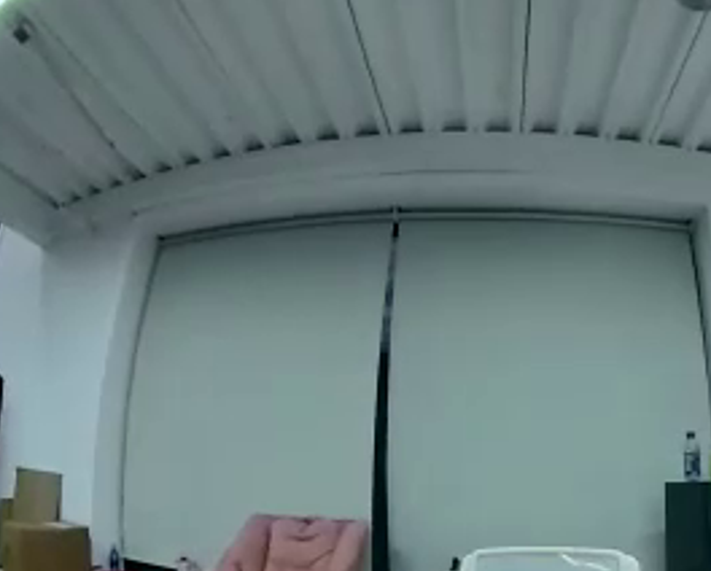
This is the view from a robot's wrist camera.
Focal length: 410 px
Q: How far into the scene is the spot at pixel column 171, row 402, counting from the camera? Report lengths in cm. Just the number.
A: 256.6
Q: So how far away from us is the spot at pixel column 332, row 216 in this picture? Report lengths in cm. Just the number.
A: 274.5
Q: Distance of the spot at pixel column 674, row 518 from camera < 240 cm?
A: yes
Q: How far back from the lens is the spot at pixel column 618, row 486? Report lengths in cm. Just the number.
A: 146.4
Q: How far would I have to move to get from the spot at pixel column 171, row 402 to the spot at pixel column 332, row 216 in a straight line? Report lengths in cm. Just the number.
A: 147.1
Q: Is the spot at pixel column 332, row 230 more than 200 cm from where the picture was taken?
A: yes
